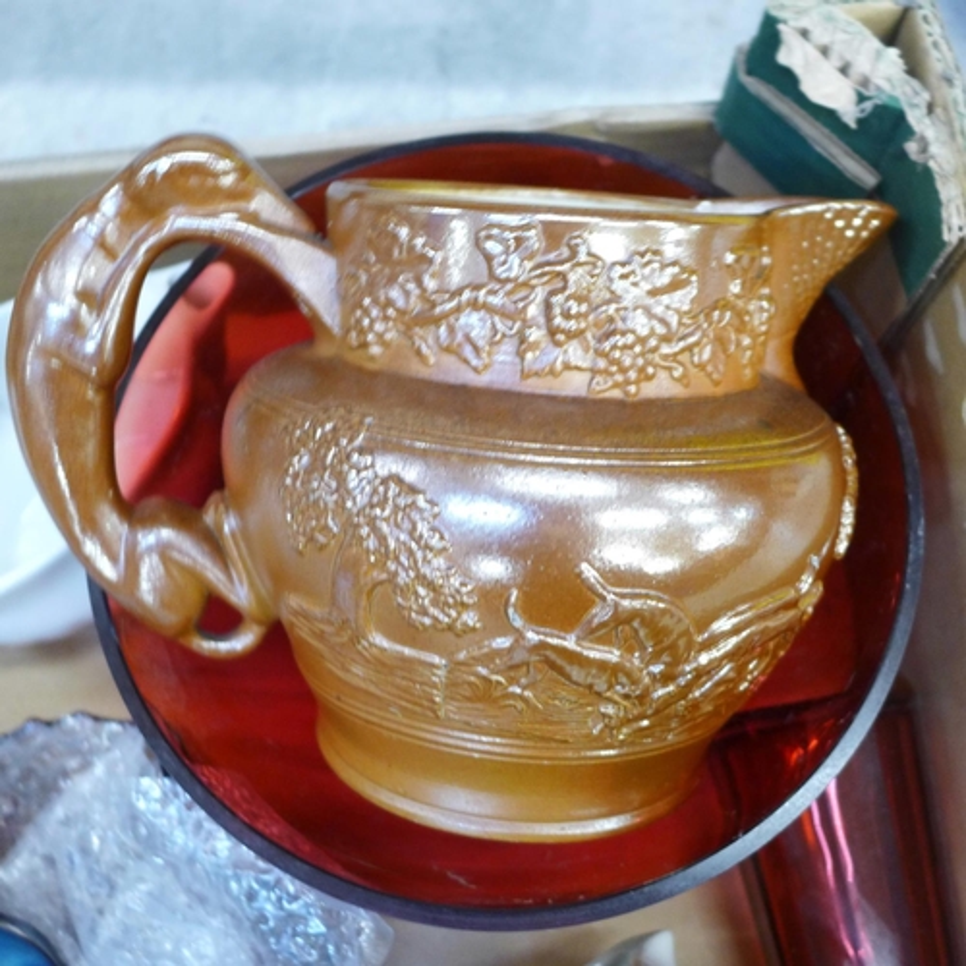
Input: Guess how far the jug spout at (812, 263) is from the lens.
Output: 31.8 centimetres.
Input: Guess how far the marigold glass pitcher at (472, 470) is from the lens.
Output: 28.8 centimetres.
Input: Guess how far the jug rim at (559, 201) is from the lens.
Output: 30.1 centimetres.
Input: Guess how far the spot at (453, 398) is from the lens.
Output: 29.5 centimetres.
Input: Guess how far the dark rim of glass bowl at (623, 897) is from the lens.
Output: 33.1 centimetres.
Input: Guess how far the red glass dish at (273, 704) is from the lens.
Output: 41.6 centimetres.
